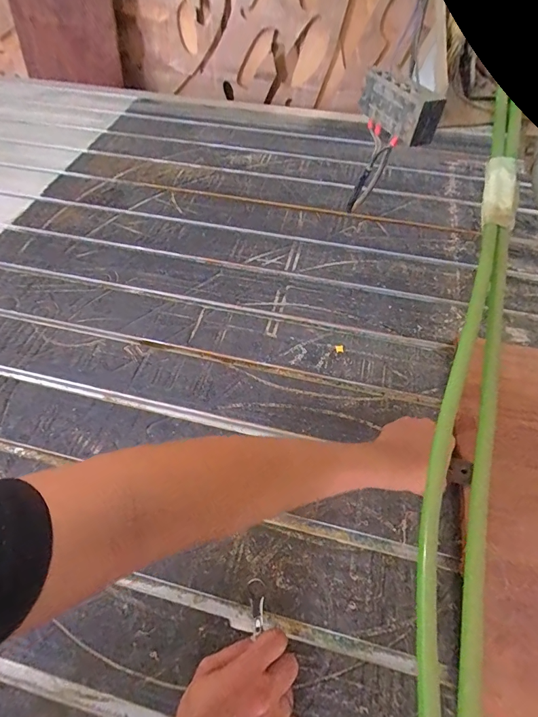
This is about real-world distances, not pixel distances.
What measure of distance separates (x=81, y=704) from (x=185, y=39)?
6.656ft

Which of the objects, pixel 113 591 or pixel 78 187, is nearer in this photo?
pixel 113 591

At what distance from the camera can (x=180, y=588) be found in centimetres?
41.4

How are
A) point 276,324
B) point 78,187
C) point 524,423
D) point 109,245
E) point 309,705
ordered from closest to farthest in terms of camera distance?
point 309,705 < point 524,423 < point 276,324 < point 109,245 < point 78,187

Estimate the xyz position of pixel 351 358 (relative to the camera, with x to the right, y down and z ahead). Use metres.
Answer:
(0.125, -0.001, 0.575)

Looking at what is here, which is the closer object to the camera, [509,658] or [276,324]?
[509,658]

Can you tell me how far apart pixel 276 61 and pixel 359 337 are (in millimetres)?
1444

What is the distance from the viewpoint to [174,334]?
23.80 inches

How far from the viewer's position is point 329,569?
1.359ft

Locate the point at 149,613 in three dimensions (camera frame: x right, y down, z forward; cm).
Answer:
(-12.4, 26.5, 39.4)

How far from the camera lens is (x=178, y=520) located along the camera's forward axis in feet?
0.786

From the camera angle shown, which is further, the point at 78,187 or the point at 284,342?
the point at 78,187

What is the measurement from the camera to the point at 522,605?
384 millimetres

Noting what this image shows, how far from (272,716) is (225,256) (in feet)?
2.092

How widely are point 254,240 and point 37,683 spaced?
2.264 feet

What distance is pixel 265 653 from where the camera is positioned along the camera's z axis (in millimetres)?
339

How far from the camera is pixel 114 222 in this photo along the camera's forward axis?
0.760 m

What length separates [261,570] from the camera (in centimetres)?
41.6

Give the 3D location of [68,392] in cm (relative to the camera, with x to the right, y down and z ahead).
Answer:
(-28.9, 5.0, 54.8)

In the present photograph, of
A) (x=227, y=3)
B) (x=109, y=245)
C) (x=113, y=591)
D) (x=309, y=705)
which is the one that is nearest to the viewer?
(x=309, y=705)

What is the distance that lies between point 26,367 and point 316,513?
0.471 m

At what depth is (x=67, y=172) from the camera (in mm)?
901

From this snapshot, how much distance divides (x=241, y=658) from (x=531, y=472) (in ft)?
1.267
